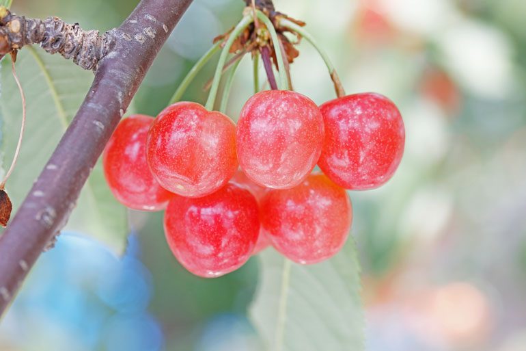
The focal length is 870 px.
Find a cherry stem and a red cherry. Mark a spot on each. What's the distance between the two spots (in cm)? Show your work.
Cherry stem: at (224, 58), depth ≈ 21.6 cm
Red cherry: at (279, 138), depth ≈ 20.0 cm
Difference across the image ≈ 2.4 cm
Depth difference = 21.6 − 20.0 = 1.6 cm
Distance = √(difference across the image² + depth difference²) = √(2.4² + 1.6²) = 2.9 cm
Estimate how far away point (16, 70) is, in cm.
25.5
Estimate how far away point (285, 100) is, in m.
0.200
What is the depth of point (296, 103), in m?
0.200
